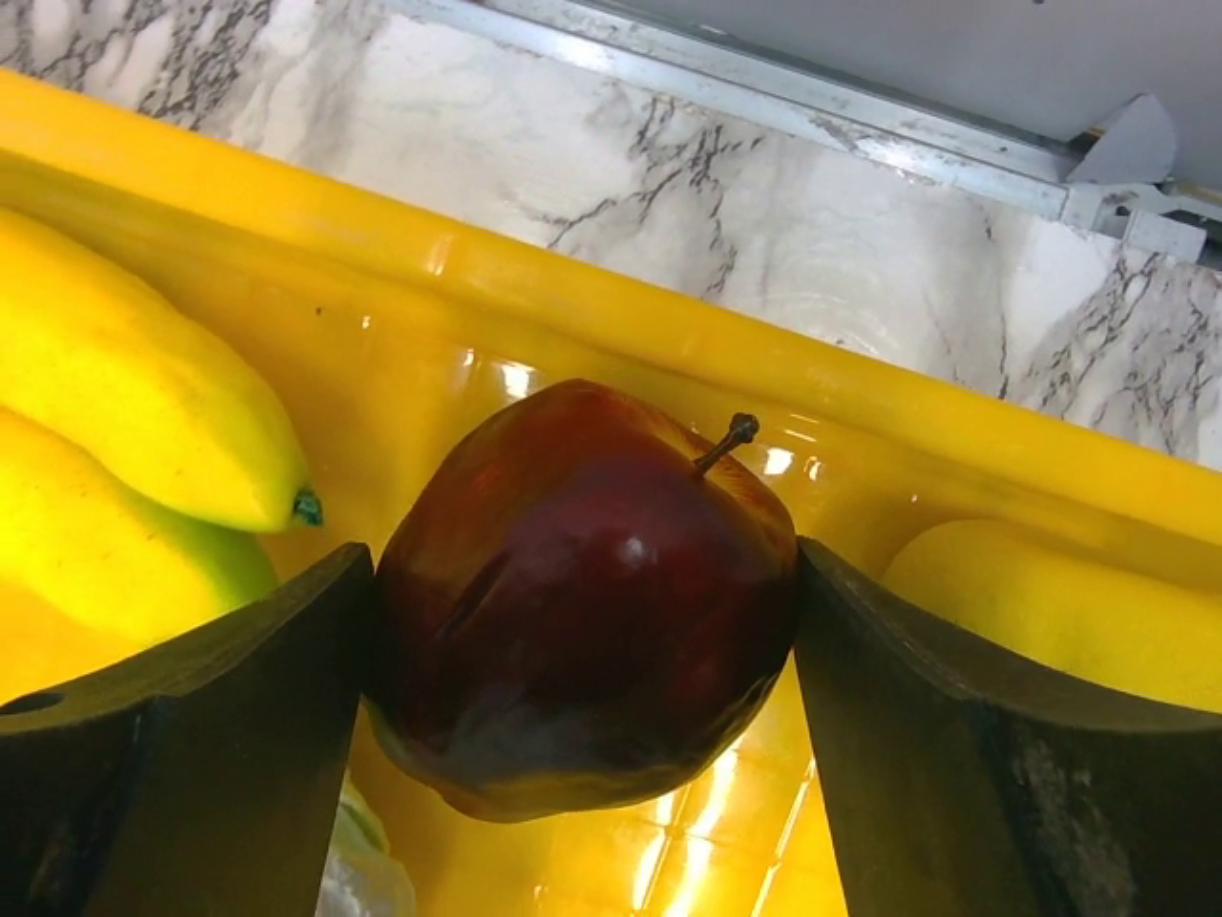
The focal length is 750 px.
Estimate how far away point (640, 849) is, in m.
0.20
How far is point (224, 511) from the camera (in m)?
0.13
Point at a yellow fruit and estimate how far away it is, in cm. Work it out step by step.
Pixel: (104, 363)
Opposite edges: (99, 460), (188, 320)
Apparent span = sqrt((188 - 99)^2 + (460 - 320)^2) = 166 px
Physical span: about 3.1 cm
Depth = focal length * physical span / apparent span = 750 * 3.1 / 166 = 14.0 cm
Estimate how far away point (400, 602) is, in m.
0.11
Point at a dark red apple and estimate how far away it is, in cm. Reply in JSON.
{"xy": [583, 631], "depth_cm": 10.5}
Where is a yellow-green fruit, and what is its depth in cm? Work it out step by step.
Pixel: (134, 568)
Opposite edges: (76, 618), (139, 495)
Apparent span = sqrt((139 - 76)^2 + (618 - 495)^2) = 138 px
Physical span: about 2.7 cm
Depth = focal length * physical span / apparent span = 750 * 2.7 / 138 = 14.7 cm
